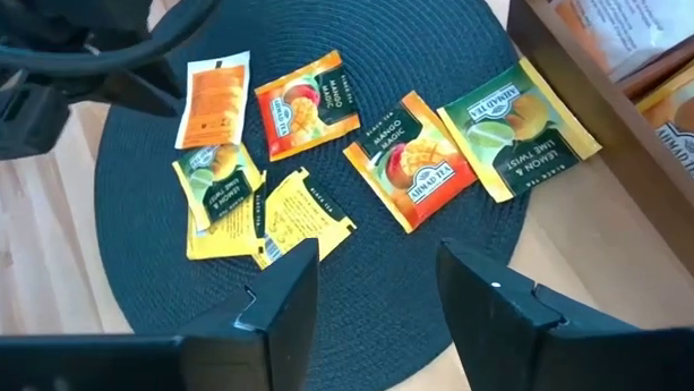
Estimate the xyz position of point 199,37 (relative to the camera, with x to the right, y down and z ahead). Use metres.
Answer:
(-0.135, -0.144, 0.337)

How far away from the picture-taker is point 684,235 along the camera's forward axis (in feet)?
0.59

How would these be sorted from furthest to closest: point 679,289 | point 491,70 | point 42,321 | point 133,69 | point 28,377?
1. point 42,321
2. point 133,69
3. point 491,70
4. point 679,289
5. point 28,377

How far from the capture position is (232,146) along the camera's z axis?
0.30m

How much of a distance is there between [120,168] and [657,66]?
1.336 ft

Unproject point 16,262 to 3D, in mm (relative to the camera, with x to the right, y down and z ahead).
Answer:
(-340, 69, 378)

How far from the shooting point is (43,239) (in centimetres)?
36.9

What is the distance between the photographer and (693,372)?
37 mm

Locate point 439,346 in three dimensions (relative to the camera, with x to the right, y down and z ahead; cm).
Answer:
(5.8, 9.4, 22.9)

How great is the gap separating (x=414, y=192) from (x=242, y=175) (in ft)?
0.44

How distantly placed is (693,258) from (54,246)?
49.9 cm

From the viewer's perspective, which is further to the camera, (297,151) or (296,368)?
(297,151)

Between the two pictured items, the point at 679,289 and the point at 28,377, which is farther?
the point at 679,289

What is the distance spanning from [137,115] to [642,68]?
388mm

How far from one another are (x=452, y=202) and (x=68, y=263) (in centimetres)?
36.0

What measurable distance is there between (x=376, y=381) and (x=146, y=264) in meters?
0.22

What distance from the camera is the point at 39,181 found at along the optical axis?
1.267ft

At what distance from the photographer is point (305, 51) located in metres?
0.30

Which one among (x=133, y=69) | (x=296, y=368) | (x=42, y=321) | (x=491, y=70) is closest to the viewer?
(x=296, y=368)

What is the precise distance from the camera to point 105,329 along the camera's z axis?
0.32 m

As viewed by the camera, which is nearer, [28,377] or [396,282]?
[28,377]

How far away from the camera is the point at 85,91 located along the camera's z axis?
224 millimetres

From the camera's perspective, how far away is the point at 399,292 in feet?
0.80
